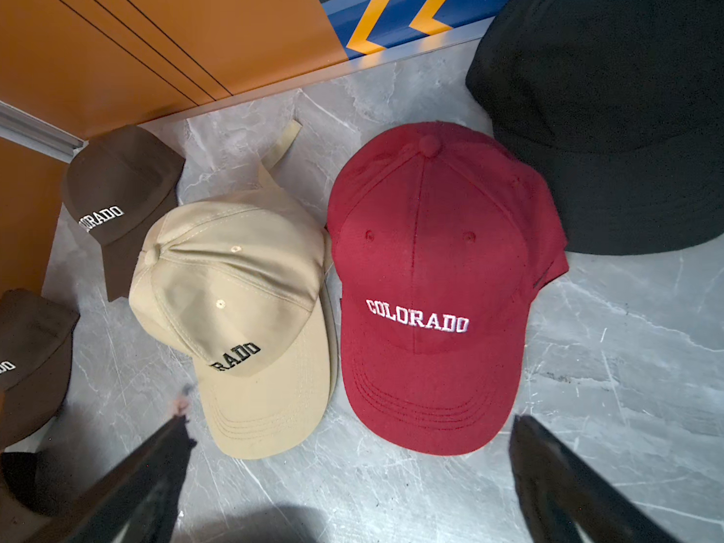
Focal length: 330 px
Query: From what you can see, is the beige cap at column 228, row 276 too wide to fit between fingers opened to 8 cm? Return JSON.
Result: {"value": true}
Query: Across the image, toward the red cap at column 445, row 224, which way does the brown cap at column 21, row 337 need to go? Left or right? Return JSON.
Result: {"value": "right"}
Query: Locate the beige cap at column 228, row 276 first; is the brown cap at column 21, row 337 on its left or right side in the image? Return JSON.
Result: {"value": "left"}
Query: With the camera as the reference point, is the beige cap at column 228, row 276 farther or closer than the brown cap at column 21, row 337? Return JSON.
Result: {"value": "closer"}
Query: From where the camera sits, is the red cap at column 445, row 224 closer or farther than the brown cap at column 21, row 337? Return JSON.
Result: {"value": "closer"}
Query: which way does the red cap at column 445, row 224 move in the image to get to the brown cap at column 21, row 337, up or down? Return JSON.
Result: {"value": "down"}
